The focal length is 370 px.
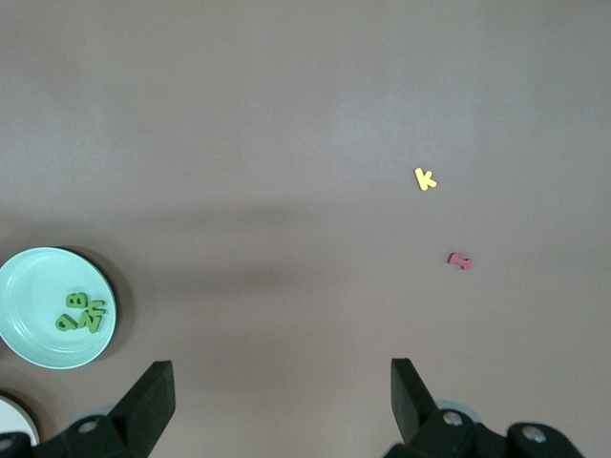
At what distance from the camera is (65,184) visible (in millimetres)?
566

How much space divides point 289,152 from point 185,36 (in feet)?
0.722

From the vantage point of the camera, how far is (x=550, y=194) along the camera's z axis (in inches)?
21.10

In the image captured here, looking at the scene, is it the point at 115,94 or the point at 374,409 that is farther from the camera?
the point at 374,409

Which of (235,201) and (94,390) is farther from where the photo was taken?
(94,390)

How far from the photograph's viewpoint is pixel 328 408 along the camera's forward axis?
23.93 inches

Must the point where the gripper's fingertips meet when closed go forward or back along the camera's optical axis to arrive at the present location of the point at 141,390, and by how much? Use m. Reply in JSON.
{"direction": "back", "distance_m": 0.040}

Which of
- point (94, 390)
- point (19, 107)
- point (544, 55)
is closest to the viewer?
point (544, 55)

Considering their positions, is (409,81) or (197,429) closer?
(409,81)

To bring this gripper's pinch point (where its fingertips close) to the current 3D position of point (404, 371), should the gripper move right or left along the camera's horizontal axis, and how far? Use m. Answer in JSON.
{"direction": "right", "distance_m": 0.046}

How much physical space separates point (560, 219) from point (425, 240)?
0.201 m

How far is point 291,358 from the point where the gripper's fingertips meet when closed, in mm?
456

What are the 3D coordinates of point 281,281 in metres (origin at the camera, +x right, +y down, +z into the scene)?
(-0.041, 0.078, 0.575)

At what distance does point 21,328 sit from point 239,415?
0.381 meters

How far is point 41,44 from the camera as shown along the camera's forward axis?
21.01 inches

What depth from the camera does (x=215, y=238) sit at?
0.569 metres

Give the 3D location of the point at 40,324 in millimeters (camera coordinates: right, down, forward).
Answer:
(-435, 154, 596)

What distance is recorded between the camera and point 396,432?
2.001 ft

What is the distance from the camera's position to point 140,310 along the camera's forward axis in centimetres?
59.3

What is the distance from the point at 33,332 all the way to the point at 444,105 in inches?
28.82

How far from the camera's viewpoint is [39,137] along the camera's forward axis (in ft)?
1.823

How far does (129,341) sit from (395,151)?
51.9 centimetres

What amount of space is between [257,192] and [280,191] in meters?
0.035

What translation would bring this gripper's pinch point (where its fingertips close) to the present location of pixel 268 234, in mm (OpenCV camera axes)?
(-48, -54, 400)

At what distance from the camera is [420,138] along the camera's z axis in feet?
1.743

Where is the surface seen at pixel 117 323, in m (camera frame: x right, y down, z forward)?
(-0.309, 0.152, 0.598)

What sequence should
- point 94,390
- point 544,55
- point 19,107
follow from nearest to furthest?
point 544,55 < point 19,107 < point 94,390
